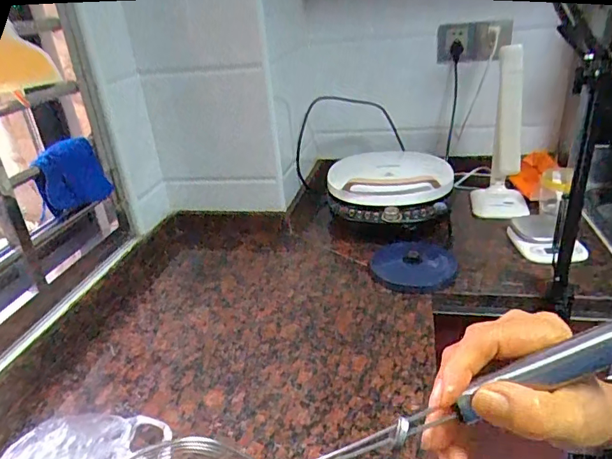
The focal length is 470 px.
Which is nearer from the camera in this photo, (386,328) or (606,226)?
(386,328)

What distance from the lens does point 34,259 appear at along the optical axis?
0.74 m

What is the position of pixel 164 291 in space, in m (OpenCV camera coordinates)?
(-0.278, 0.121, 0.912)

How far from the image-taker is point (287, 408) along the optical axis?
0.62 meters

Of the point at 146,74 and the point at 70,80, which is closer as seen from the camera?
the point at 70,80

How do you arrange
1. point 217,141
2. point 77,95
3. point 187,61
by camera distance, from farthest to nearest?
point 217,141, point 187,61, point 77,95

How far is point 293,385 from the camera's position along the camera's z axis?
65.7cm

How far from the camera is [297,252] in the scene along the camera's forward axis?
99.2 cm

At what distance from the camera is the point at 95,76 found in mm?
860

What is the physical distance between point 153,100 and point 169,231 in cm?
28.8

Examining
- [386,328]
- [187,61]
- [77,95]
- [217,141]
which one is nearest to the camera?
[386,328]

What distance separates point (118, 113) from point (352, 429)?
0.80 metres

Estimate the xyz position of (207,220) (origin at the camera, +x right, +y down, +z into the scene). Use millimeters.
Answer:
(-229, -22, 1083)

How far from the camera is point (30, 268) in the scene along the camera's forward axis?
2.426ft

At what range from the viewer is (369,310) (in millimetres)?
794

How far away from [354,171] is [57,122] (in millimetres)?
668

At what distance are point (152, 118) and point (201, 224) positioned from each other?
0.26m

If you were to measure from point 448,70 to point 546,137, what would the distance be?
0.58 metres

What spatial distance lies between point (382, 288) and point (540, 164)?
1.969 ft

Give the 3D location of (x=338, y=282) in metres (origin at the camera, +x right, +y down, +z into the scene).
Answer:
(0.061, 0.101, 0.881)

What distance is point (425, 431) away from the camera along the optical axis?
240 millimetres

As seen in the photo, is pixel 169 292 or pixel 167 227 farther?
pixel 167 227

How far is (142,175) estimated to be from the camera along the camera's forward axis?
106.1cm
